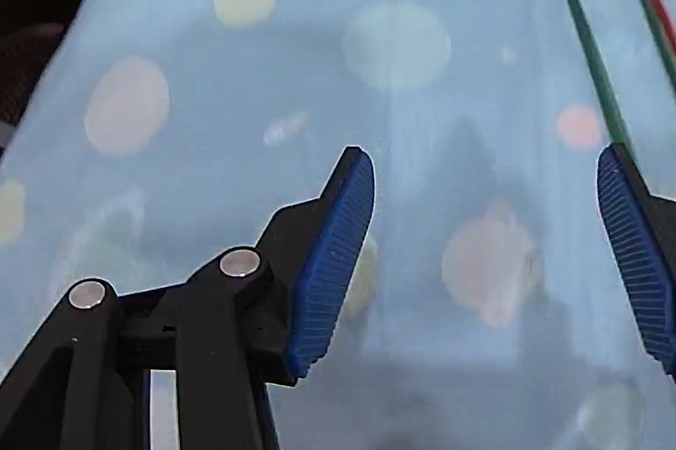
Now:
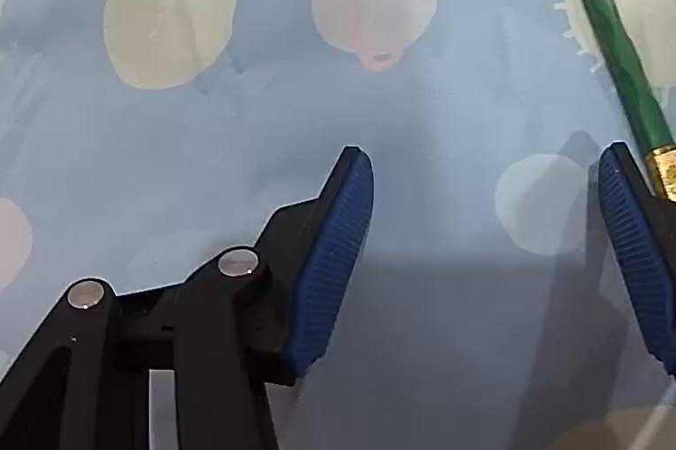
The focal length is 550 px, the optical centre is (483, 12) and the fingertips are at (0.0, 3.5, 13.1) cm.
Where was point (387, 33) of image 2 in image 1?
[503, 296]
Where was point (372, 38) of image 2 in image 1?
[491, 299]
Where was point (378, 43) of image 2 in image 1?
[496, 304]
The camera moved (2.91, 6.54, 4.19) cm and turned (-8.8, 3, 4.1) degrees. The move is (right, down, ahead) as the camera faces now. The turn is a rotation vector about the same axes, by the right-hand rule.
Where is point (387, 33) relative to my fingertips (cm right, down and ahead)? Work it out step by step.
Match in image 1: (503, 296)
Lens distortion: too large to triangulate
Depth by eye: about 14.6 cm
Right of the camera = (x - centre x) * depth / focal length = (387 - 483) * 14.6 / 550 = -2.5 cm
Down from the camera = (y - centre y) * depth / focal length = (33 - 12) * 14.6 / 550 = 0.6 cm
Offset = (right, down, depth) - fingertips = (-2.5, 0.6, 14.6) - (0.0, 3.5, 13.1) = (-2.5, -2.9, 1.5) cm
Between the fingers? no
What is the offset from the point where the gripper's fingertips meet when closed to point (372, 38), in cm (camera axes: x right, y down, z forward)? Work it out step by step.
Match in image 1: (491, 299)
Lens distortion: too large to triangulate
Depth by eye: about 14.5 cm
Right of the camera = (x - centre x) * depth / focal length = (372 - 483) * 14.5 / 550 = -2.9 cm
Down from the camera = (y - centre y) * depth / focal length = (38 - 12) * 14.5 / 550 = 0.7 cm
Offset = (right, down, depth) - fingertips = (-2.9, 0.7, 14.5) - (0.0, 3.5, 13.1) = (-2.9, -2.8, 1.4) cm
Between the fingers? no
